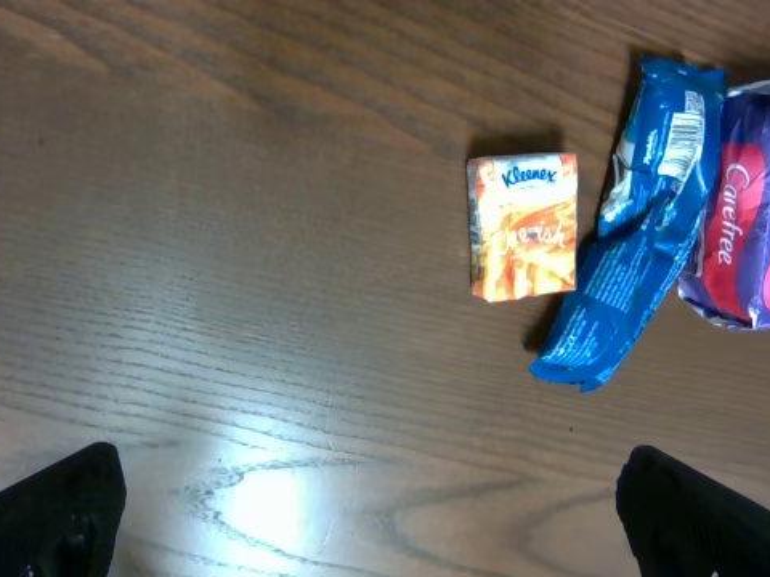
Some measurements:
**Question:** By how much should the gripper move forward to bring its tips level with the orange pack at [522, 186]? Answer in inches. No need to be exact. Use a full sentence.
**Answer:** Along the gripper's pointing direction, the orange pack at [522, 186] lies ahead of the fingertips by 7 inches.

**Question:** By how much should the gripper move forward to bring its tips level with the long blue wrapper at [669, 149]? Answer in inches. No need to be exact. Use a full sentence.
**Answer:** Along the gripper's pointing direction, the long blue wrapper at [669, 149] lies ahead of the fingertips by 8 inches.

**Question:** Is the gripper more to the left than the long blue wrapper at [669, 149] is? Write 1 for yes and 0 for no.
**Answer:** 1

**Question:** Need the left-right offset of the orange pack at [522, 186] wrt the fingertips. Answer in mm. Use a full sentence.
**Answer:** In the left-right direction, the orange pack at [522, 186] is displaced from the claw by 77 millimeters to the right.

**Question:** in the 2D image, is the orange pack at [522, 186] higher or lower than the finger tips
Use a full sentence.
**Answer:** The orange pack at [522, 186] is higher in the 2D image.

